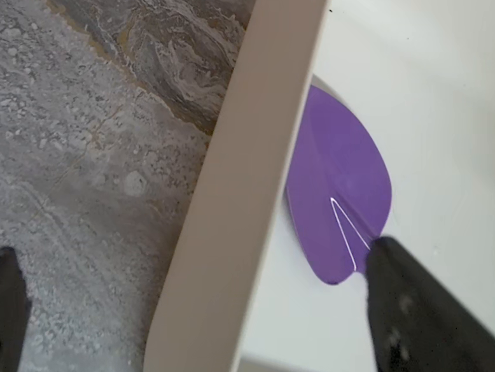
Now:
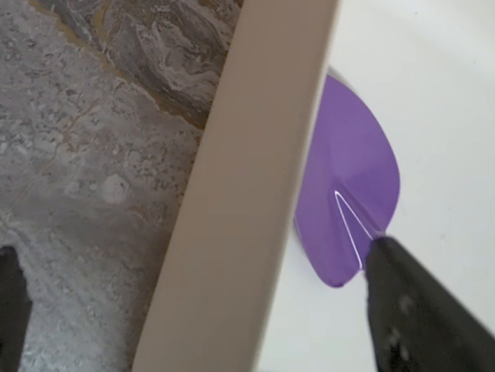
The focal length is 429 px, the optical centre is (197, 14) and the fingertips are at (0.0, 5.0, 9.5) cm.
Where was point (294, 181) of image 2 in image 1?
[277, 188]
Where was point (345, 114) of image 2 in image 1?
[340, 129]
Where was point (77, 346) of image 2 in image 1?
[100, 319]
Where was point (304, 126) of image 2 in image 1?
[288, 140]
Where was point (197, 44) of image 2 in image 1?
[207, 61]
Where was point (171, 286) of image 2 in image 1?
[179, 273]
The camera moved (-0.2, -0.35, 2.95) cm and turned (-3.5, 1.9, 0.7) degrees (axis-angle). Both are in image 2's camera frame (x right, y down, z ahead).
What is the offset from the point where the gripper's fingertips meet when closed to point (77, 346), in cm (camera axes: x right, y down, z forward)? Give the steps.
Same point in image 1: (100, 319)
Lens distortion: small
Without the rotation = (100, 319) rotated by (3.5, -1.9, -0.7) degrees = (93, 284)
Disparity in y = 284 - 346 = -62 px
Pixels from centre = 284 - 14 = 270 px
Depth = (focal length · move down - pixels from centre · move ahead) / disparity = (429 · (-0.35) - 270 · 2.95) / (-62) = (-150.15 - 796.5) / (-62) = -946.65 / (-62) = 15.3 cm
Right of the camera ≈ -4.3 cm
Down from the camera ≈ 11.1 cm
Offset = (right, down, depth) - fingertips = (-4.3, 11.1, 15.3) - (0.0, 5.0, 9.5) = (-4.3, 6.1, 5.8) cm
Would the fingertips close on that exact spot? no
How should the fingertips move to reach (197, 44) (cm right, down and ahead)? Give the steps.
Same point in image 1: (207, 61)
Lens distortion: small
Without the rotation = (207, 61) rotated by (3.5, -1.9, -0.7) degrees = (193, 35)
Disparity in y = 35 - 44 = -9 px, too small to triangulate
Depth by eye ≈ 18.7 cm
Right of the camera = (x - centre x) · depth / focal length = (197 - 197) · 18.7 / 429 = 0.0 cm
Down from the camera = (y - centre y) · depth / focal length = (44 - 14) · 18.7 / 429 = 1.3 cm
Offset = (right, down, depth) - fingertips = (0.0, 1.3, 18.7) - (0.0, 5.0, 9.5) = (0.0, -3.7, 9.2) cm
Would the fingertips close on that exact spot? no
